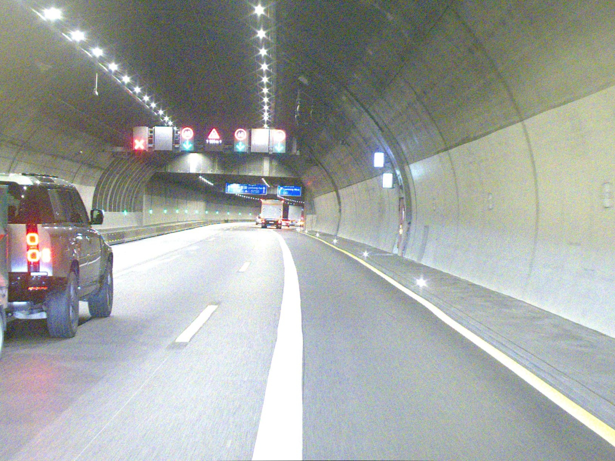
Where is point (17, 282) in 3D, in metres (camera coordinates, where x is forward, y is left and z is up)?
(13.62, 2.99, -0.54)

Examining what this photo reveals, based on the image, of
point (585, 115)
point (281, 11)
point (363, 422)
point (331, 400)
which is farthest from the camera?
point (281, 11)

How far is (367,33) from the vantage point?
32.4m

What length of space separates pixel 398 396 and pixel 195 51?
4529 cm

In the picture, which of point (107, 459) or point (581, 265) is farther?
point (581, 265)

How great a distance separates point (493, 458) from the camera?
832 centimetres

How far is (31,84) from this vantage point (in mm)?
50224

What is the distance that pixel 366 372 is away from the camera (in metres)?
12.7

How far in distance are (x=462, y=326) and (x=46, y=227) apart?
251 inches

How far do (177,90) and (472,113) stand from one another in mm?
45500

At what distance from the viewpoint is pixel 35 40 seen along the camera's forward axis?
43643 mm

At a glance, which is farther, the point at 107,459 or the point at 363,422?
the point at 363,422

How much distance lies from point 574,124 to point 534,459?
1102 centimetres

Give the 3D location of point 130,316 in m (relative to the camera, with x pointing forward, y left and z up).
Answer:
(18.61, 2.50, -1.21)

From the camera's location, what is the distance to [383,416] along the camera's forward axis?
9.97m

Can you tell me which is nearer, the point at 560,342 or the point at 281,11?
the point at 560,342

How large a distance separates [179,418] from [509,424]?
96.2 inches

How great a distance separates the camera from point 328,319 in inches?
743

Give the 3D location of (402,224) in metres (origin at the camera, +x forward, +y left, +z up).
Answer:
(50.96, -3.67, 0.25)

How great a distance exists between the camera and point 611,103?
53.1 ft

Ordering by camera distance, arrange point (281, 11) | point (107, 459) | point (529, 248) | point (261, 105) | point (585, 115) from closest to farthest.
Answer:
point (107, 459) < point (585, 115) < point (529, 248) < point (281, 11) < point (261, 105)

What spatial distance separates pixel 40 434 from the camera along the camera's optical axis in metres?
8.95

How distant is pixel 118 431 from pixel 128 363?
166 inches
